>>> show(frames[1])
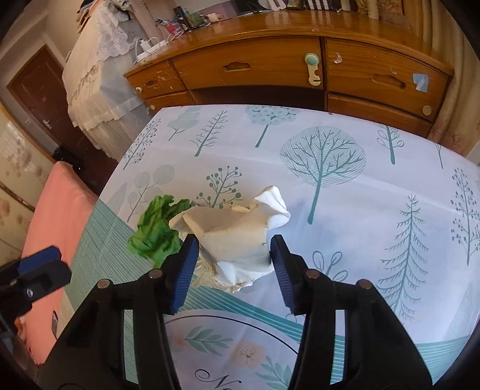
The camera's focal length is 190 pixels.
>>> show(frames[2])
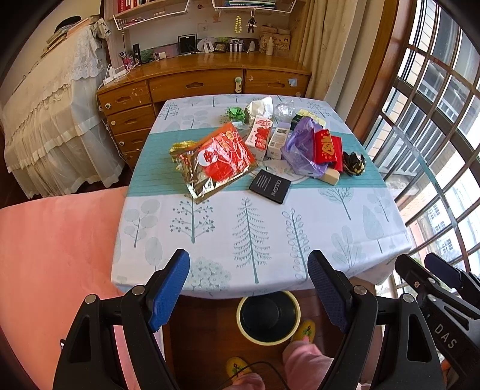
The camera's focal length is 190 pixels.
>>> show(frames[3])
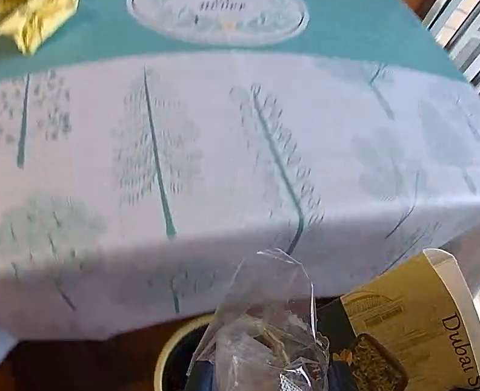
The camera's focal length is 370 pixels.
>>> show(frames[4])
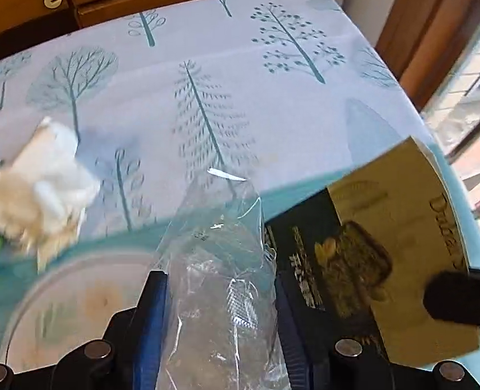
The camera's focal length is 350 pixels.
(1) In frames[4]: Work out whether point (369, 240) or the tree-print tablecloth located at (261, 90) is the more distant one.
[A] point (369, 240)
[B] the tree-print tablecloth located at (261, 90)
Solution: B
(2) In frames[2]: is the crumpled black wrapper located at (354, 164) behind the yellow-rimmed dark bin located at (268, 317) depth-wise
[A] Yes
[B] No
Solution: B
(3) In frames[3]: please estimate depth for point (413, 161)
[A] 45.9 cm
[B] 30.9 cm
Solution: B
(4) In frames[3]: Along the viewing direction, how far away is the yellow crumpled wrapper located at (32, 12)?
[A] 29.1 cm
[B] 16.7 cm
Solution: A
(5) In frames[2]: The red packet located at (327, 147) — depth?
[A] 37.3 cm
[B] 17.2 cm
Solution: A
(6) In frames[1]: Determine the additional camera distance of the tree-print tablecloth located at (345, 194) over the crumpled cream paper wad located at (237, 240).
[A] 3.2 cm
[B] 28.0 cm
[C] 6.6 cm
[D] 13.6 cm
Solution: C
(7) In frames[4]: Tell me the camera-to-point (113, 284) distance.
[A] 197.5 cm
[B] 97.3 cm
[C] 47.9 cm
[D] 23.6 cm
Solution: D
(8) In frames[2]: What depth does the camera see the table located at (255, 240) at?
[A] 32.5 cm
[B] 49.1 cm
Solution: A
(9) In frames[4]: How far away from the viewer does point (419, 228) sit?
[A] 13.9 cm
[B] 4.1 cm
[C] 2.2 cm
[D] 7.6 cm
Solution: A
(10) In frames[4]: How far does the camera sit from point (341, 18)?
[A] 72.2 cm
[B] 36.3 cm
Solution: B
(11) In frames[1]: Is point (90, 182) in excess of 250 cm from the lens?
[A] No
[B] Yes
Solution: A
